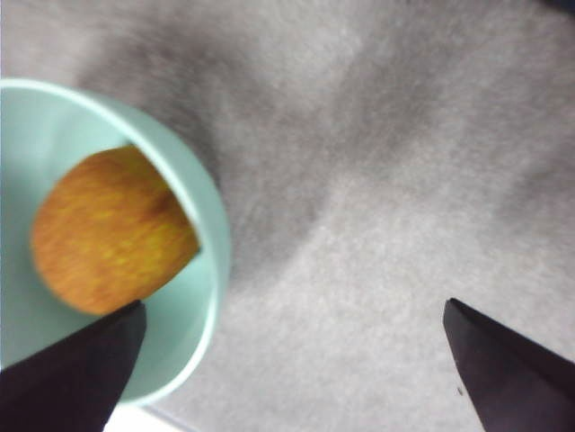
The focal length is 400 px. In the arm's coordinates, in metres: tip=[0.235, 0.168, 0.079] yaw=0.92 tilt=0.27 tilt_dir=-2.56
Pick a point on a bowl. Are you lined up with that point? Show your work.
Bowl: at (55, 125)
Going straight down, the gripper lands at: (329, 248)
Gap right in the image ~ -0.117 m
Gap up in the image ~ 0.050 m
Image right, in the arm's axes = (cos(yaw), sin(yaw)) = (cos(0.92), sin(0.92)) = (0.606, 0.796)
Image up, in the arm's axes = (-sin(yaw), cos(yaw)) = (-0.796, 0.606)
Move = gap right * image right + gap up * image up = -0.117 * (0.606, 0.796) + 0.050 * (-0.796, 0.606) = (-0.111, -0.063) m
Goal = tip + move = (0.235, 0.168) + (-0.111, -0.063) = (0.124, 0.105) m
Length of the move = sqrt((-0.111)**2 + (-0.063)**2) = 0.128 m
Lined up (within 0.02 m)? 0.128 >= 0.02, so no
